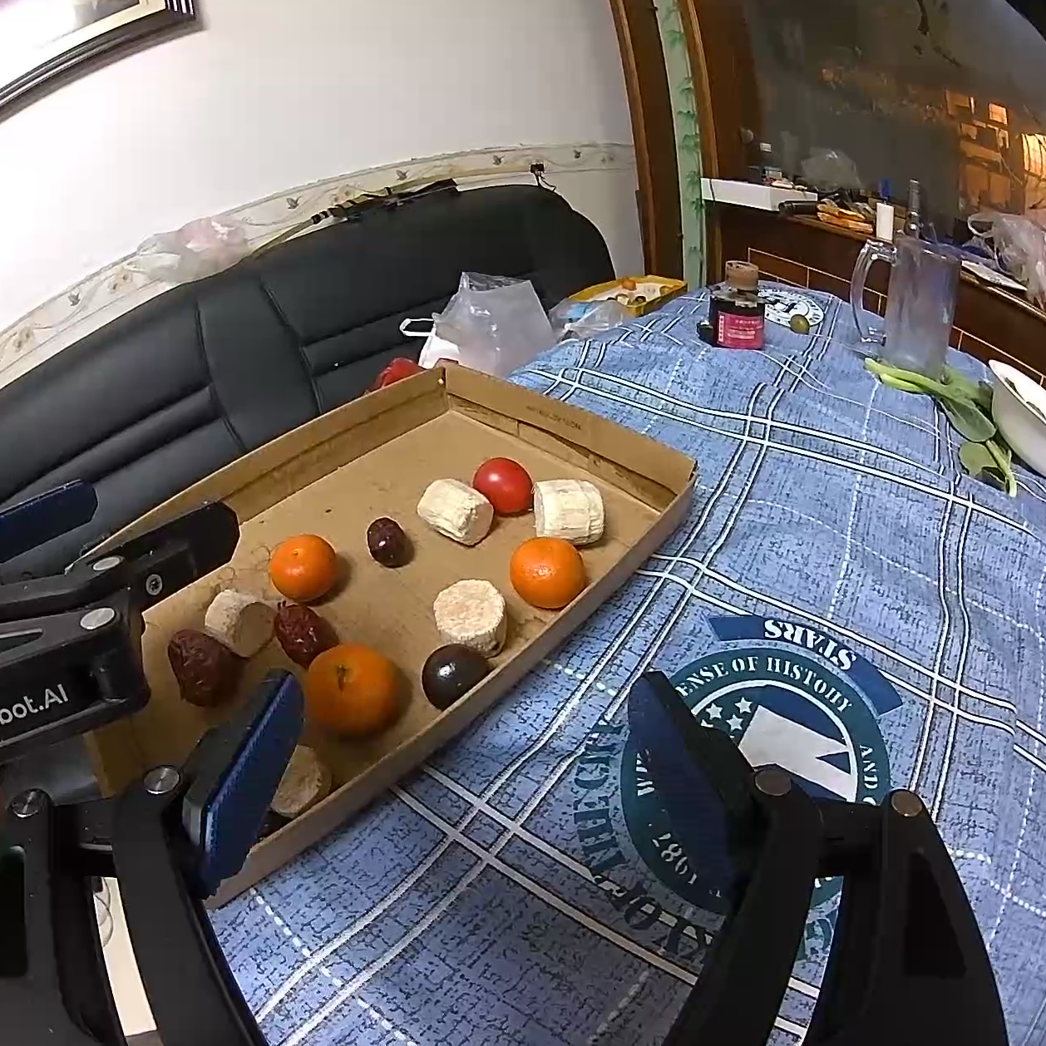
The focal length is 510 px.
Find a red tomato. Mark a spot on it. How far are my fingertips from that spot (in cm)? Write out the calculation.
Where the fingertips would meet: at (467, 678), depth ≈ 12.9 cm
Red tomato: at (501, 477), depth ≈ 26.5 cm
Forward = object depth − fingertip depth = 26.5 − 12.9 = 13.6 cm
Right of the fingertips ≈ 1.9 cm
Down from the fingertips ≈ -6.8 cm
Straight-line distance = √(forward² + right² + down²) = √(13.6² + 1.9² + (-6.8)²) = 15.3 cm
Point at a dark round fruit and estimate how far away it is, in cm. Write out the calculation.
Position in the image: (455, 668)
Edge pixels: (424, 693), (475, 651)
Size in pixels = √((475 − 424)² + (693 − 651)²) = 66 px
Physical size ≈ 2.5 cm
Distance = focal length × physical size ÷ size in pixels = 510 × 2.5 ÷ 66 = 19.3 cm
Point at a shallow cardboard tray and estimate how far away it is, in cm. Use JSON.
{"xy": [362, 462], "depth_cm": 33.3}
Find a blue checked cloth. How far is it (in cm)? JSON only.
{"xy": [464, 912], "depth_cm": 13.9}
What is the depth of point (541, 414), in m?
0.31
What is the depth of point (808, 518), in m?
0.25
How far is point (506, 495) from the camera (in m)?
0.27
